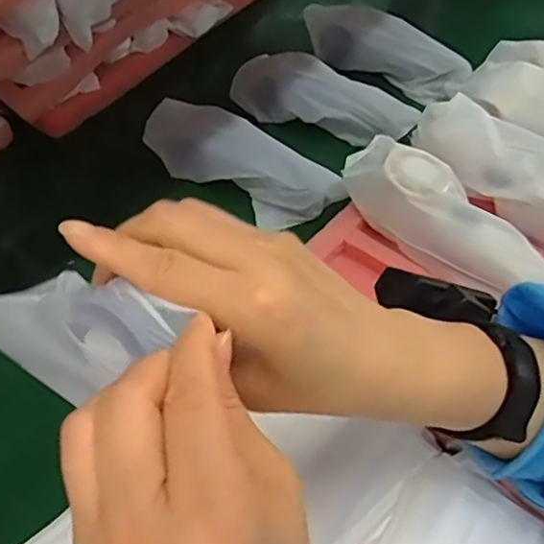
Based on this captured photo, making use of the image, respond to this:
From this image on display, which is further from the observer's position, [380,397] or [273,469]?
[380,397]

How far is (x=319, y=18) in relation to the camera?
686 mm

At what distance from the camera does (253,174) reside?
546 mm

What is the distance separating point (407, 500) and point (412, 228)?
0.678ft

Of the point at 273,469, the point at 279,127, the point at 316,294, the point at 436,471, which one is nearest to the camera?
the point at 273,469

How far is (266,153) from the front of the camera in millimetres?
546

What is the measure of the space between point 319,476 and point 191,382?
0.217 meters

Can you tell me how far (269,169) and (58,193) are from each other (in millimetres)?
329

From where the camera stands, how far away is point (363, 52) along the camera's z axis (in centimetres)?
68.2

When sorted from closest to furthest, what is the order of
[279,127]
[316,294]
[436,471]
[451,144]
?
[316,294]
[436,471]
[451,144]
[279,127]

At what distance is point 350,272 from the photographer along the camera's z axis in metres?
0.514

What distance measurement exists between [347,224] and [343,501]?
232 millimetres

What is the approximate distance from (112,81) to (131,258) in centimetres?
50.3

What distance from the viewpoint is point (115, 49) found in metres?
0.665

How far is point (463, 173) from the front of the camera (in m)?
0.539

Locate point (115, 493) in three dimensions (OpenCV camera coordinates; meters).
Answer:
(-0.048, 0.067, 0.181)

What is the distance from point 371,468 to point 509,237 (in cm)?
21.5

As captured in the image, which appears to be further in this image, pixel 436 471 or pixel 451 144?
pixel 451 144

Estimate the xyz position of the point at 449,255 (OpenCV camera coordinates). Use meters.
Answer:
(0.135, -0.013, 0.484)

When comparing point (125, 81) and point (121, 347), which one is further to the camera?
point (125, 81)

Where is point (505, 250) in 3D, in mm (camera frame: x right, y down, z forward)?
(175, -16, 480)

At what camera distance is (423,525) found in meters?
0.374

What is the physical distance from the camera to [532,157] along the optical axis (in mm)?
514
